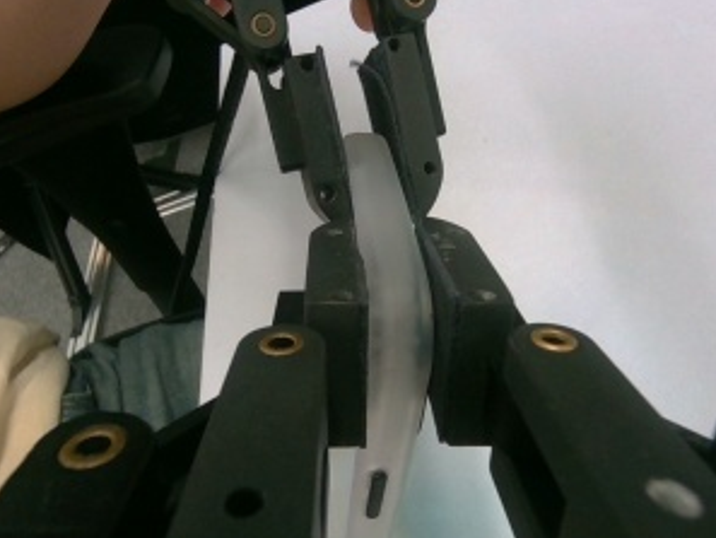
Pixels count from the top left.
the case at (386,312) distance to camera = 90 millimetres
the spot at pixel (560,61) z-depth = 324 millimetres
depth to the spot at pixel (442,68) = 358 millimetres
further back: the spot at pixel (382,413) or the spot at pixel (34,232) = The spot at pixel (34,232)
